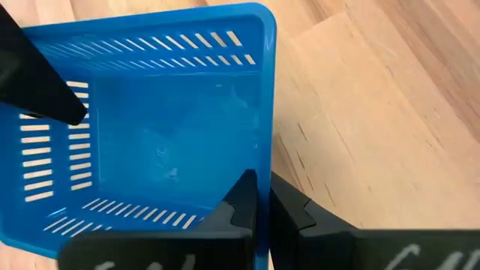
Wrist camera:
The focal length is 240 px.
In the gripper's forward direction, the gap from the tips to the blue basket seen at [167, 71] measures 0.07 meters.
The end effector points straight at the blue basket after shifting 0.06 meters left and 0.04 meters up.
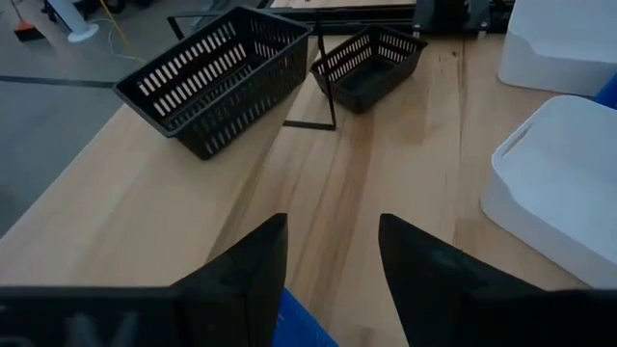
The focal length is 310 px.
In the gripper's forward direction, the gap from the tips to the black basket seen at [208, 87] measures 0.27 meters.
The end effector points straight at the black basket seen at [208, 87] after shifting 0.13 meters left and 0.03 meters up.
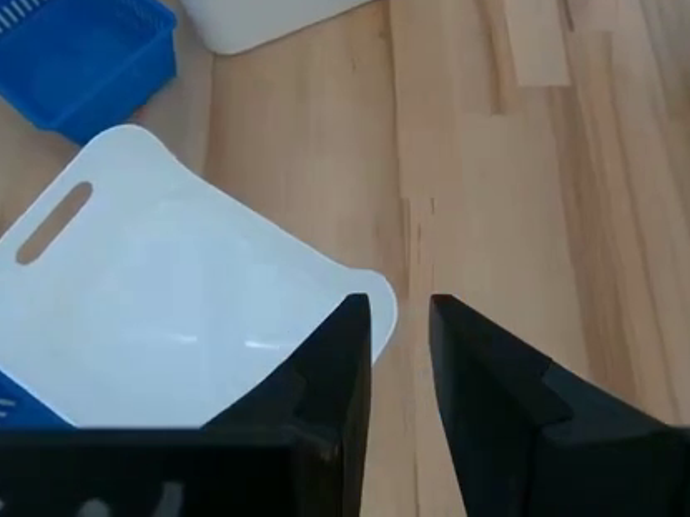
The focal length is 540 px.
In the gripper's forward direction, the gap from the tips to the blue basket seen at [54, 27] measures 0.36 meters.
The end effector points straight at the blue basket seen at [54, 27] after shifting 0.25 meters left and 0.05 meters up.
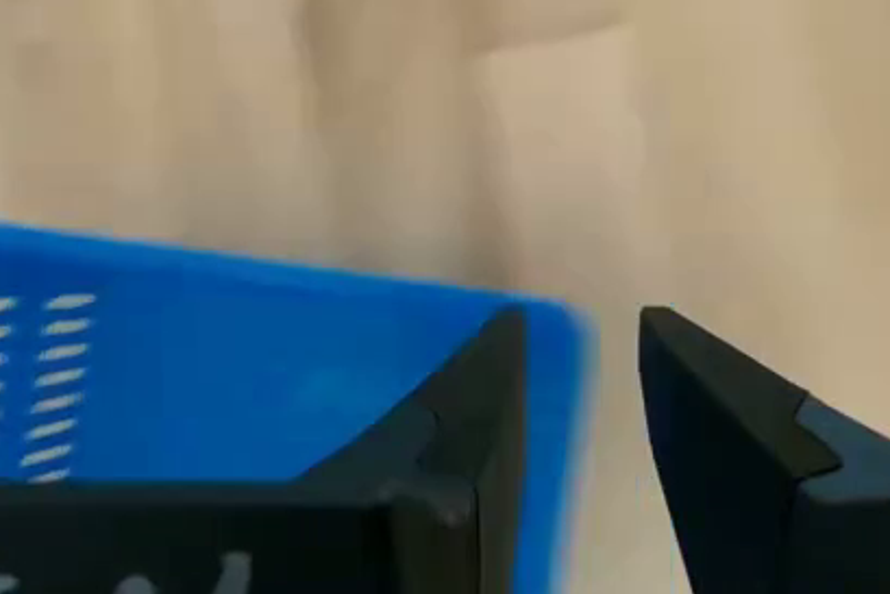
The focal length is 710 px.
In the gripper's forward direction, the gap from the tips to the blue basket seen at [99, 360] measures 0.08 meters.
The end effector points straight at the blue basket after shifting 0.13 meters left and 0.06 meters down.
